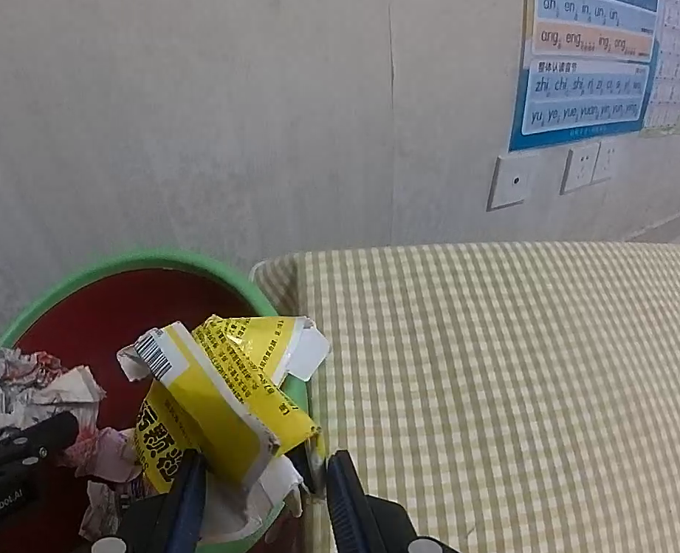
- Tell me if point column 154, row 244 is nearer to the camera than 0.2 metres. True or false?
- False
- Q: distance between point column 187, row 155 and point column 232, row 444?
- 35.1 centimetres
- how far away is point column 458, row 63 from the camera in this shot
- 46.9 centimetres
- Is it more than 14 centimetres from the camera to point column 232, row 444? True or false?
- False
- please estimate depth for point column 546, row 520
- 19.8 centimetres
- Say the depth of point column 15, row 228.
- 34.8 centimetres
